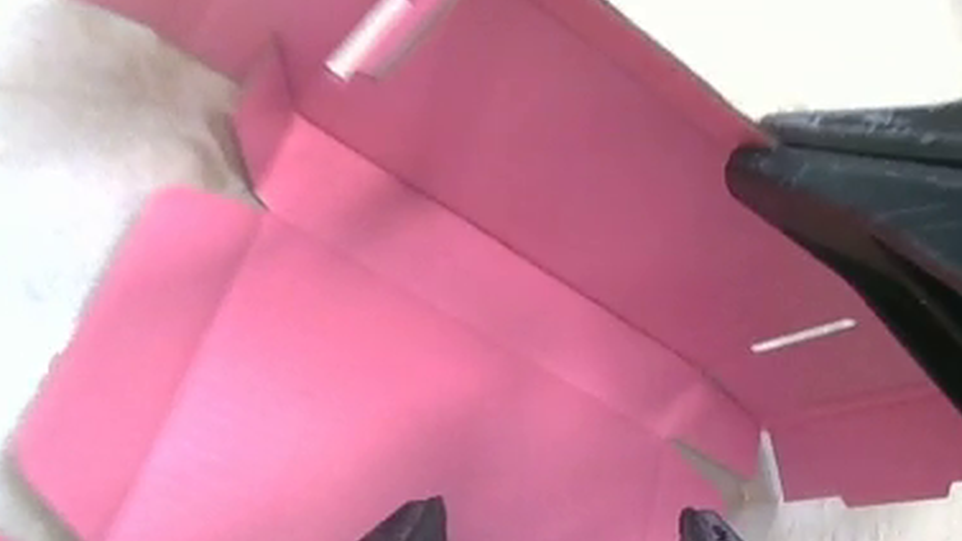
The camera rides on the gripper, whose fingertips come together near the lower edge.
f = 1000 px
Operator: What's the lateral misalignment of the pink sheet at x=501, y=292 relative to the jaws?
Robot: Left 19 millimeters.
Operator: Give the along-axis distance from the fingertip plane to the pink sheet at x=501, y=292.
(A) 94 millimeters (B) 55 millimeters (C) 162 millimeters
Robot: (A) 94 millimeters
